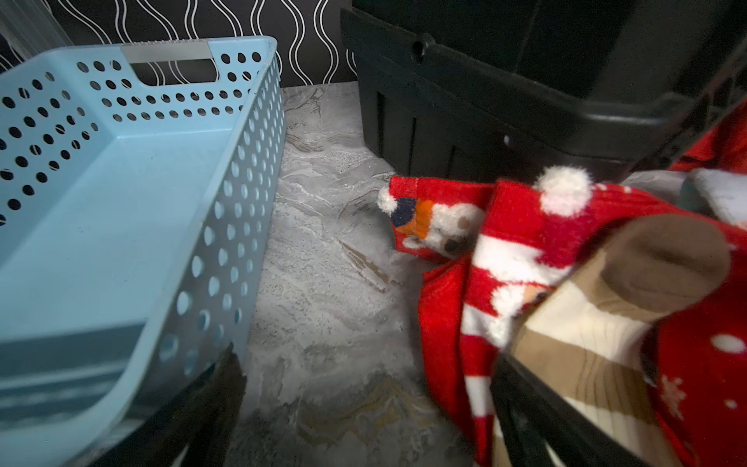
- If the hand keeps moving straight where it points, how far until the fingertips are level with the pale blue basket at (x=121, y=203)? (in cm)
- 15 centimetres
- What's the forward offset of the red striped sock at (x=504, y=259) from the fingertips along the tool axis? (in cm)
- 3 centimetres
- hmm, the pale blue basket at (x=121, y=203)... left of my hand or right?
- left
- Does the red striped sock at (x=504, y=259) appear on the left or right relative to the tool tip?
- right
